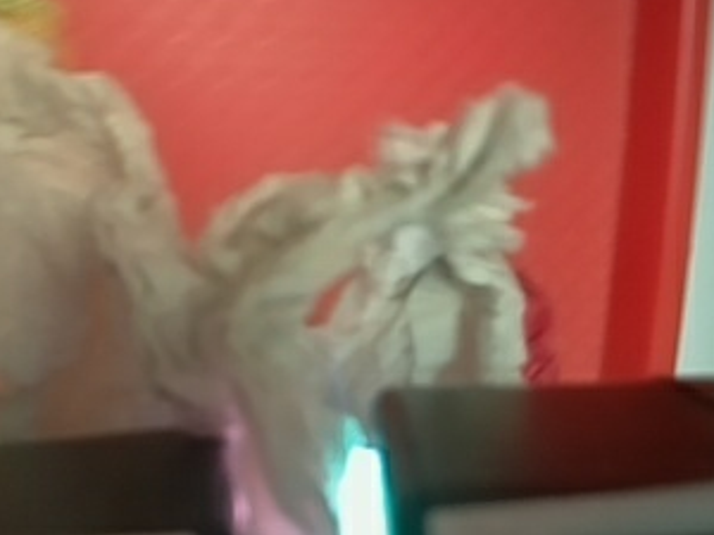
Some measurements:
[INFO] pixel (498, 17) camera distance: 21.7 cm
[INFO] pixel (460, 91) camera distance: 21.9 cm
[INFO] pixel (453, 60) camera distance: 21.6 cm
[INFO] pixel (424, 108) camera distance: 21.6 cm
